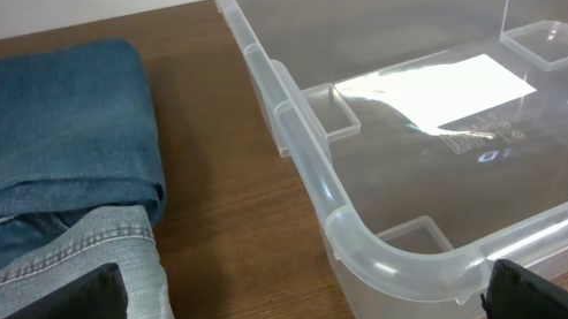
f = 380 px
### Need the closer of the surface at x=297, y=217 and the surface at x=252, y=21 to the camera.
[a] the surface at x=297, y=217
[b] the surface at x=252, y=21
[a]

### Find the distance between the surface at x=103, y=84 and the camera.
[a] 330mm
[b] 572mm
[a]

### How far is it from the surface at x=252, y=21 over to the surface at x=153, y=76?
[a] 169mm
[b] 111mm
[a]

### Depth-wise, the surface at x=530, y=276 or the surface at x=148, y=9: which comes first?
[a] the surface at x=530, y=276
[b] the surface at x=148, y=9
[a]

### whether the surface at x=491, y=285 is farther from the viewer than the surface at x=153, y=76
[a] Yes
[b] No
[b]

### Report the point-to-point distance between the surface at x=148, y=9 and the surface at x=297, y=217.
[a] 441mm
[b] 631mm
[c] 904mm
[a]

